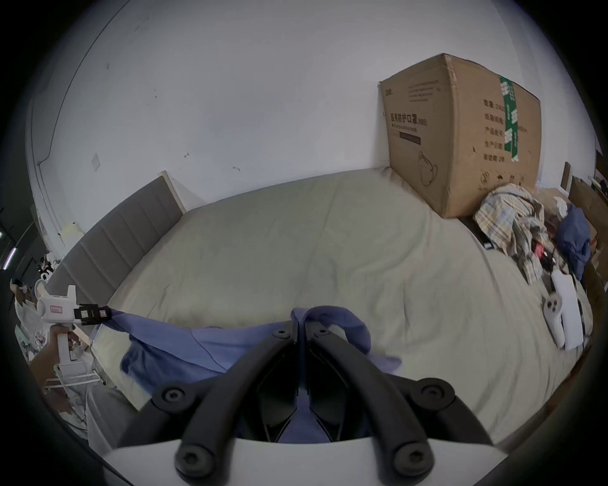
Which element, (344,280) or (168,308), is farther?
(168,308)

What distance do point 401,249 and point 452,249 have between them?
0.464 feet

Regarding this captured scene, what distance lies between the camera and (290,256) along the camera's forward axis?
487 mm

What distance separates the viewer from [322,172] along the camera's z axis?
101.0cm

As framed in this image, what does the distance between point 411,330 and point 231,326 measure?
1.185ft

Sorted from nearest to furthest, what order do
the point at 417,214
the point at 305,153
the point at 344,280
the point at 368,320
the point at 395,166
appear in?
the point at 368,320 → the point at 344,280 → the point at 417,214 → the point at 395,166 → the point at 305,153

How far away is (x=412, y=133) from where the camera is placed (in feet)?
1.746

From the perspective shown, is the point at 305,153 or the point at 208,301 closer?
the point at 208,301

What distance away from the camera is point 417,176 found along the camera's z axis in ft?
1.962

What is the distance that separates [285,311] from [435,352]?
0.978 ft

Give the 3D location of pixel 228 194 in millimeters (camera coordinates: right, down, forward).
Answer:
(-522, -341, 1150)

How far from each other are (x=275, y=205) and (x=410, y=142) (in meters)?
0.650

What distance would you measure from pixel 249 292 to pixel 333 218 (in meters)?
0.349

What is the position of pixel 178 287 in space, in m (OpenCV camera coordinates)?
(-0.419, 0.146, 0.494)

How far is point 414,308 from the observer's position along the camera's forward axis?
28.4cm

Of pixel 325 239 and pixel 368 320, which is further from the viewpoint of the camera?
pixel 325 239

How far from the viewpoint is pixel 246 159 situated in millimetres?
993

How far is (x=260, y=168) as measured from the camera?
102.5 centimetres

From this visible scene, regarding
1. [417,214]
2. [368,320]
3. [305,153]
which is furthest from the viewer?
[305,153]

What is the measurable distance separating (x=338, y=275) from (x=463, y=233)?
393mm

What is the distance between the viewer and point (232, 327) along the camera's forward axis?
1.140ft

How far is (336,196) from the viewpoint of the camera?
0.724 m

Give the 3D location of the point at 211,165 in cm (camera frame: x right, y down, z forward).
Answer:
(-61.1, -51.8, 101.9)
